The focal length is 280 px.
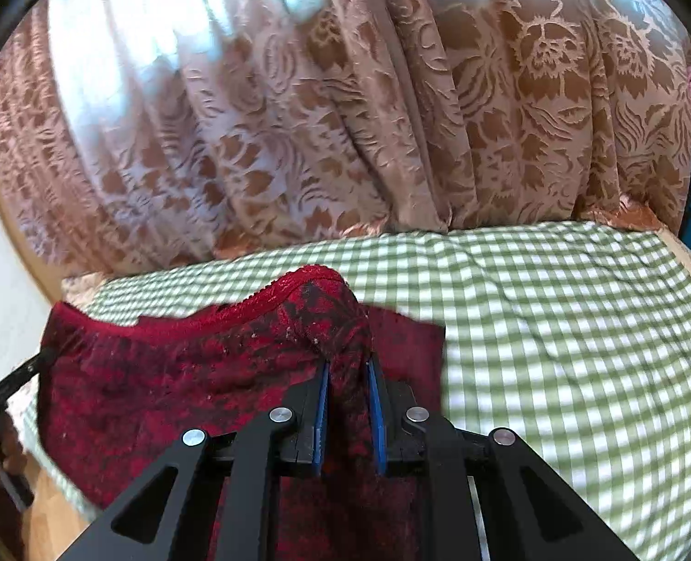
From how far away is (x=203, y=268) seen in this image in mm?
539

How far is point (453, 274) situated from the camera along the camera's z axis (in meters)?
0.353

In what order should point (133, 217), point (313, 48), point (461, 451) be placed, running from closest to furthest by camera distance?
point (461, 451) < point (313, 48) < point (133, 217)

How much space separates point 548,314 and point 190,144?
0.601 metres

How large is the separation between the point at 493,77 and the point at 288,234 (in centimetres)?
43.8

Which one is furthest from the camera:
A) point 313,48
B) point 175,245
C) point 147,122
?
point 175,245

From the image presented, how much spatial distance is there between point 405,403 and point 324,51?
40.1cm

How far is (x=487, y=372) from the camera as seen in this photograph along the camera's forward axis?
243mm

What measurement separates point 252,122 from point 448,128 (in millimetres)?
284

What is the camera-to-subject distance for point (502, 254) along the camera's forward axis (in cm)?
35.5

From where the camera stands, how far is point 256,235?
537 millimetres

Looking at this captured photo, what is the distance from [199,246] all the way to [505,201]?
1.977 ft

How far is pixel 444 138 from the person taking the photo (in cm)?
30.8

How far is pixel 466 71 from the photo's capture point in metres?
0.259

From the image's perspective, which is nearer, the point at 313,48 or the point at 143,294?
the point at 313,48

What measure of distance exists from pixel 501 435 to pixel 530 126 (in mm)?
451

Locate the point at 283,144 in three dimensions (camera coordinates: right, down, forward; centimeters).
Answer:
(-10.1, -22.4, 42.1)

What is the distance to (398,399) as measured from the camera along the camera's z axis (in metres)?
0.085

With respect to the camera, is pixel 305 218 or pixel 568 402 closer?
pixel 568 402

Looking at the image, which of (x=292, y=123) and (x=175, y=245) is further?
(x=175, y=245)

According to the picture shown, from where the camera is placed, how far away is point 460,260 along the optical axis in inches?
14.12

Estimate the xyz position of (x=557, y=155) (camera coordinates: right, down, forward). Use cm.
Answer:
(32.6, -19.7, 31.7)

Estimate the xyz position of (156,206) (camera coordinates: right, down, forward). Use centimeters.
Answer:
(-37.8, -15.0, 46.1)
